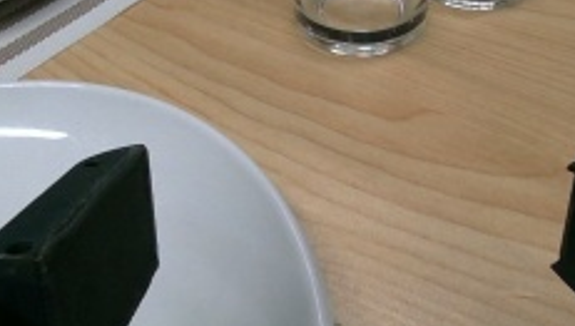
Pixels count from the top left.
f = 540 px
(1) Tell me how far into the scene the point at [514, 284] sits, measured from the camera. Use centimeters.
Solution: 15 centimeters.
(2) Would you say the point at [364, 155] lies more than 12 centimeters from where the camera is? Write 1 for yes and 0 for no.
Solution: 1
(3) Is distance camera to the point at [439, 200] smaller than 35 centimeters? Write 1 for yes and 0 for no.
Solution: 1
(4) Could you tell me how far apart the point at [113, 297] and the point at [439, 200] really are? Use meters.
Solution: 0.11 meters.
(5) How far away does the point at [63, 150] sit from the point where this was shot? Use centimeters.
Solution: 18 centimeters.
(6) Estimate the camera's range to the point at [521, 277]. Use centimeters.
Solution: 15 centimeters.
